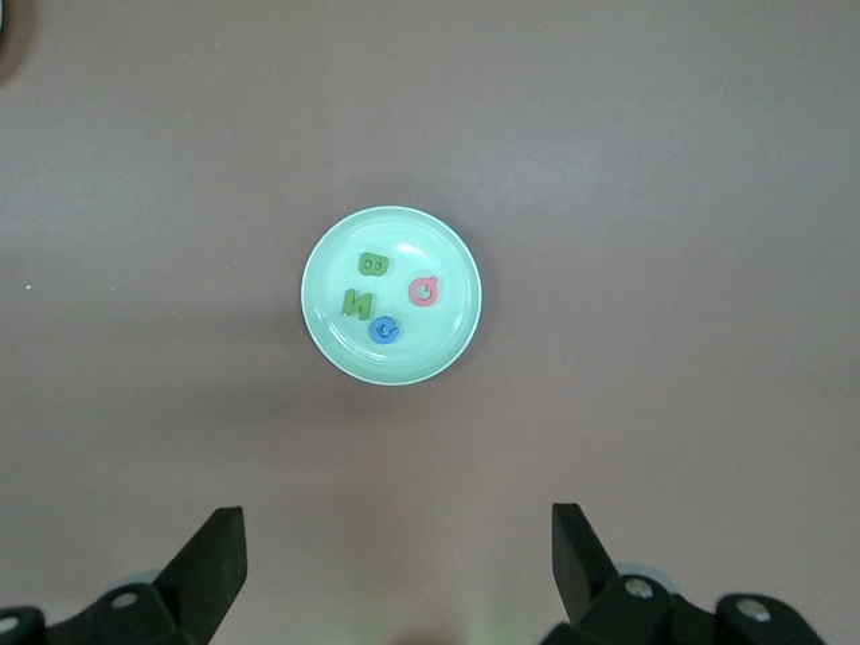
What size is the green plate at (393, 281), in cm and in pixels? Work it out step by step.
True size ≈ 19.6 cm
Edge pixels: (328, 232), (454, 358)
Apparent size = √((454 − 328)² + (358 − 232)²) = 178 px
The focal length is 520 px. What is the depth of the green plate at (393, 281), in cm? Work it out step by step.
Distance from the camera = focal length × true size ÷ apparent size = 520 × 19.6 ÷ 178 = 57.3 cm
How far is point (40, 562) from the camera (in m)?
0.66
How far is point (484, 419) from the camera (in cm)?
61.8
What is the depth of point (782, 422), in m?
0.61
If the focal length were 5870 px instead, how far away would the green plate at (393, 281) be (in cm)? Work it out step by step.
Distance from the camera = focal length × true size ÷ apparent size = 5870 × 19.6 ÷ 178 = 646.4 cm
